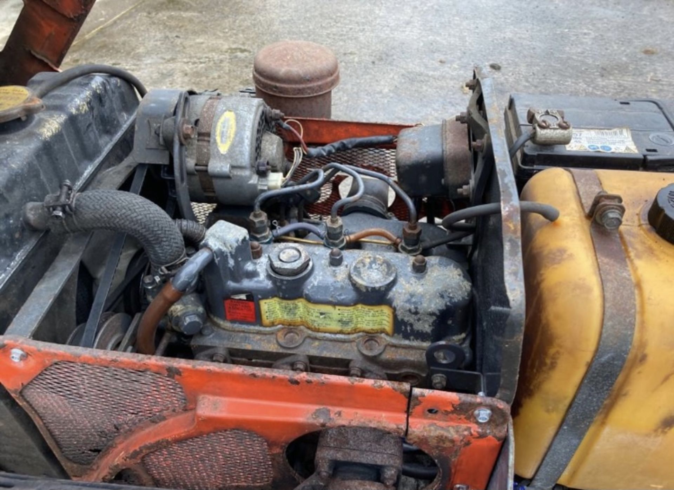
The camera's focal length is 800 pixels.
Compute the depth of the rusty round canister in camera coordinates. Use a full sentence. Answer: The scene depth at the rusty round canister is 1390 millimetres.
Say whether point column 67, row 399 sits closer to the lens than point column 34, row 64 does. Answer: Yes
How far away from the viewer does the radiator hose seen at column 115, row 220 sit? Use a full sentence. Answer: Along the camera's viewing axis, the radiator hose seen at column 115, row 220 is 959 millimetres out.
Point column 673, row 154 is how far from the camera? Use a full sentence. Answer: In this image, the depth of point column 673, row 154 is roughly 1047 millimetres.
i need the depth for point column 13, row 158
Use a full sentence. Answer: Point column 13, row 158 is at a depth of 990 millimetres.
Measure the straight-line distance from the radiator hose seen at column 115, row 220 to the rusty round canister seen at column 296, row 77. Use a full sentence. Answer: A string stretched from the radiator hose seen at column 115, row 220 to the rusty round canister seen at column 296, row 77 would measure 540 millimetres.
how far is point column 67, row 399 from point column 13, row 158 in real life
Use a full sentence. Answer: Point column 67, row 399 lies at a distance from point column 13, row 158 of about 306 millimetres.
